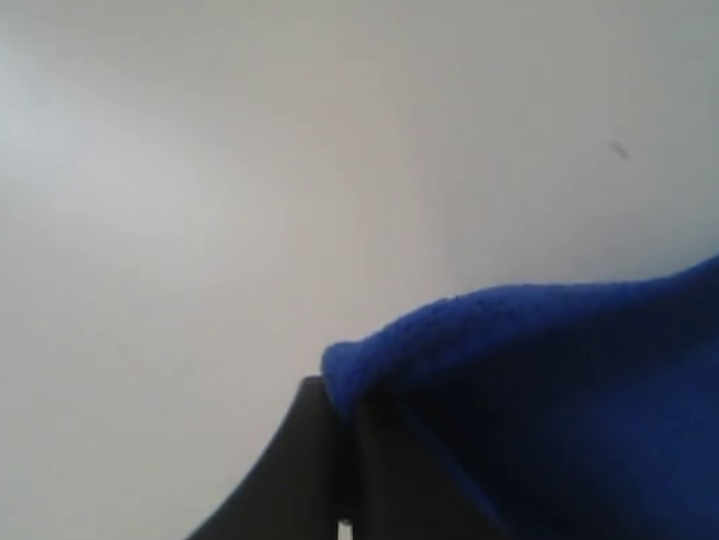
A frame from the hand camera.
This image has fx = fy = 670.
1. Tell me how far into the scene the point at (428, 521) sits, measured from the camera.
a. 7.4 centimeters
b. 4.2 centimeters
a
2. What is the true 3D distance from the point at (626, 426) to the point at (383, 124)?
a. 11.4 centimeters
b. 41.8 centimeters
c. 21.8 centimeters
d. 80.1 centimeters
a
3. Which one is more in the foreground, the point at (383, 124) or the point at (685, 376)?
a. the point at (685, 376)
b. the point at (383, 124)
a
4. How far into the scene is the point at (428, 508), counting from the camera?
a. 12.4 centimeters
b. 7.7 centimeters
b
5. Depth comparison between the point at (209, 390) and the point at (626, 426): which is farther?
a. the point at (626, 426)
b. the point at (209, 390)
b
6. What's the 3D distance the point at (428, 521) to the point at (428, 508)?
0.3 centimeters
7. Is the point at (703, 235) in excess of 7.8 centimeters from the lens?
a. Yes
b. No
a
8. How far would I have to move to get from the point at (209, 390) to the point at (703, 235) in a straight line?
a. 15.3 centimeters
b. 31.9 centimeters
a
